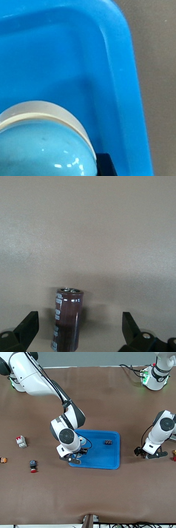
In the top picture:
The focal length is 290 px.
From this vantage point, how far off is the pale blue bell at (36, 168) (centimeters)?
Close to 11.9 cm.
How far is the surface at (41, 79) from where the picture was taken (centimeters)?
Roughly 18.2 cm from the viewpoint.
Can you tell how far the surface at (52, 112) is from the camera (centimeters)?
I'd estimate 14.4 cm.
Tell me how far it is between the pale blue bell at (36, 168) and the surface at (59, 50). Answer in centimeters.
Just about 8.1 cm.
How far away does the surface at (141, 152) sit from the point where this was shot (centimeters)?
Its depth is about 17.1 cm.
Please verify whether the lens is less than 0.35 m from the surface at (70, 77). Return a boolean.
true
